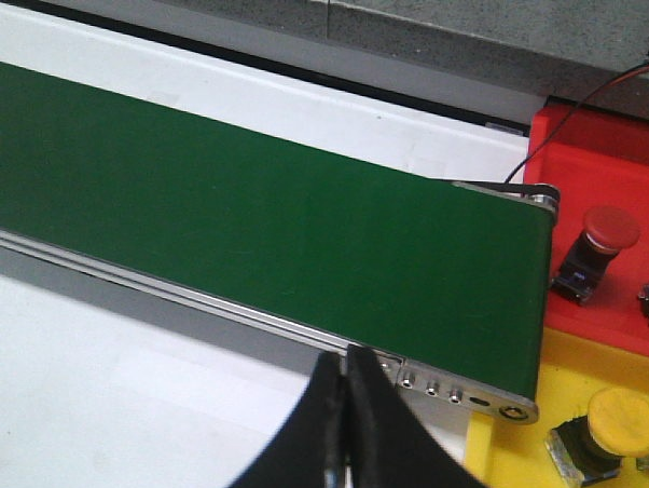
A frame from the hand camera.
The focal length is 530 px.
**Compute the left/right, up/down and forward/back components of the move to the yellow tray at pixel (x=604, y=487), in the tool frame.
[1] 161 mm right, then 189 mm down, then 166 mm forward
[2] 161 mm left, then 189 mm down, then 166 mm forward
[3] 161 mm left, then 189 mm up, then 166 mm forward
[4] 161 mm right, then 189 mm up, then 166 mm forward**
[1] 161 mm right, then 189 mm down, then 166 mm forward

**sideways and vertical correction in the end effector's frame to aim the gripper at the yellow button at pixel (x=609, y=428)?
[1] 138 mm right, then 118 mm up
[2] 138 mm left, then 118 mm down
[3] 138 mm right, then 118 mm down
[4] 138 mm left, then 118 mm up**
[3] 138 mm right, then 118 mm down

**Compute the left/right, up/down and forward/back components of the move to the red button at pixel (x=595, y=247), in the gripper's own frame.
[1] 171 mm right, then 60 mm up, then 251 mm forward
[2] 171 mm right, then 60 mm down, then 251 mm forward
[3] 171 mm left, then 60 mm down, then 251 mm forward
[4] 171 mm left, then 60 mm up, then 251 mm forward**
[2] 171 mm right, then 60 mm down, then 251 mm forward

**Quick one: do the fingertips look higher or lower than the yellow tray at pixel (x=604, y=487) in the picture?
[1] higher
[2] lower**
[1] higher

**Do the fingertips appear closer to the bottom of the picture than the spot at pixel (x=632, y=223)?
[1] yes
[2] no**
[1] yes

